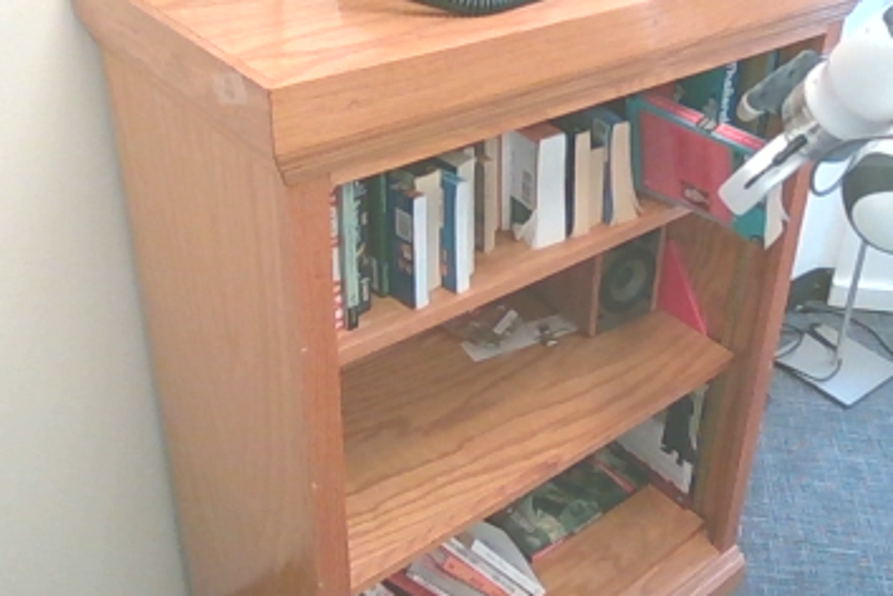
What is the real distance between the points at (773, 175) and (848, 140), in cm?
7.7
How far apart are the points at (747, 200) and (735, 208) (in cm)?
2.2
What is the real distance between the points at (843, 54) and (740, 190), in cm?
17.3
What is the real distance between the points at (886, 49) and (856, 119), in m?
0.086
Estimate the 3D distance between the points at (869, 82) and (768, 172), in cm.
14.0
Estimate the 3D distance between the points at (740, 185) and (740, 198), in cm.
1.5
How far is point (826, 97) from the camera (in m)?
0.916
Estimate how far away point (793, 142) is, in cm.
96.1
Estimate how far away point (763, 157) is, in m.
0.967
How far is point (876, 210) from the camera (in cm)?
83.7
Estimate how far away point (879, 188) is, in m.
0.830
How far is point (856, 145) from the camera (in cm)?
94.3
